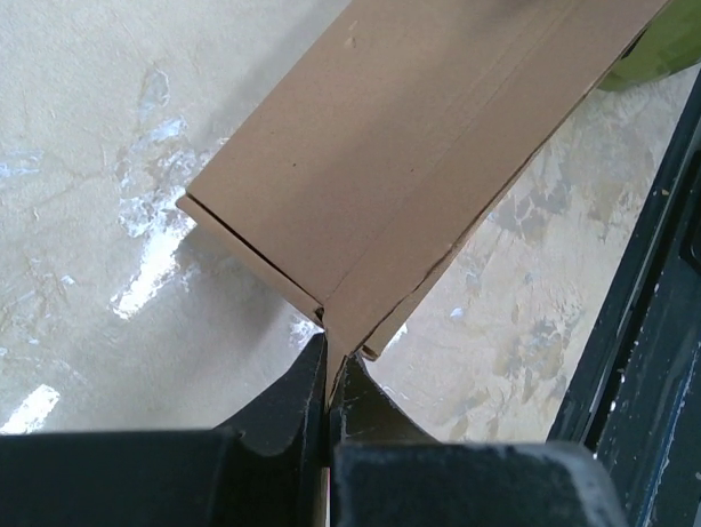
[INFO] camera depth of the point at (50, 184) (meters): 0.21
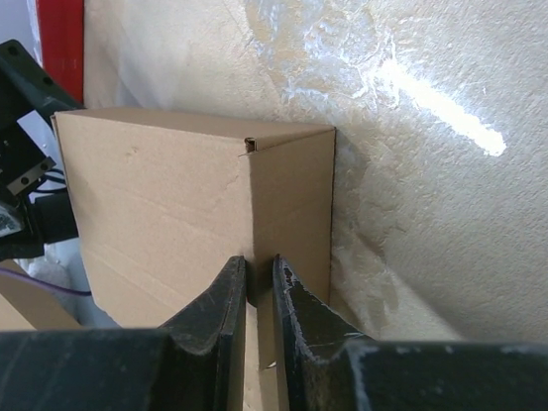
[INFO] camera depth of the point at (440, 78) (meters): 0.12
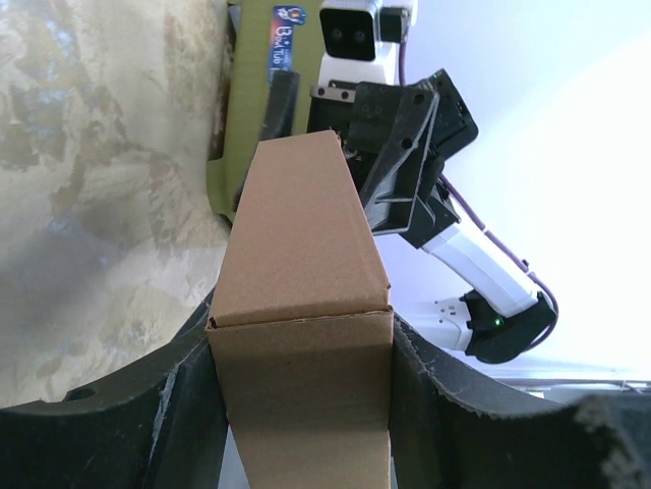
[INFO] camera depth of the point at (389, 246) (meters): 0.86
